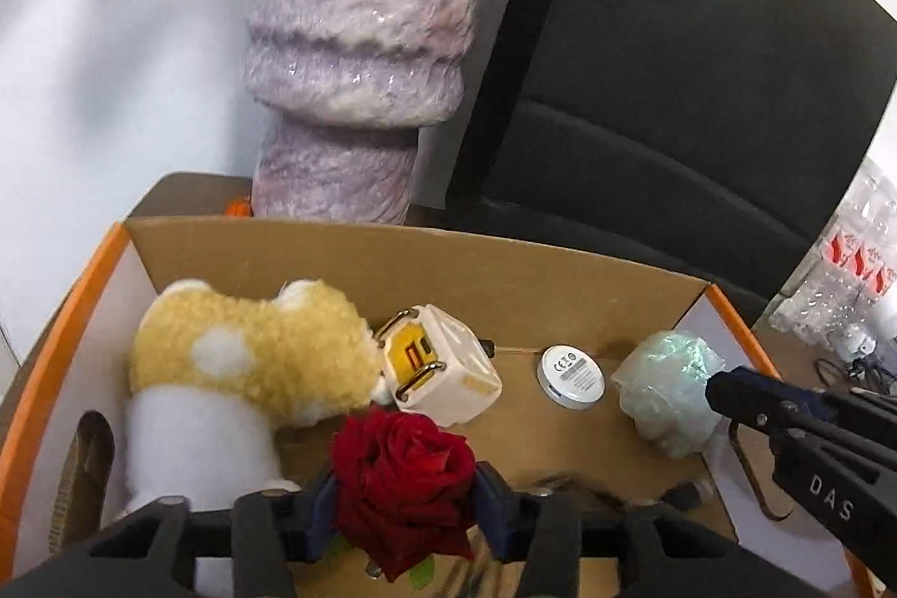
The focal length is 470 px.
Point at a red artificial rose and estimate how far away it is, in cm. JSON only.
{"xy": [403, 473], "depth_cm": 12.6}
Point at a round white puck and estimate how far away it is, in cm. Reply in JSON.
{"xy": [571, 379], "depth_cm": 24.4}
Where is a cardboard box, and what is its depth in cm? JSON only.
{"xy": [526, 296], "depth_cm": 23.6}
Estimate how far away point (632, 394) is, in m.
0.226
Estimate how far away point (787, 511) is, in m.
0.177
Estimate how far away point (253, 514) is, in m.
0.088
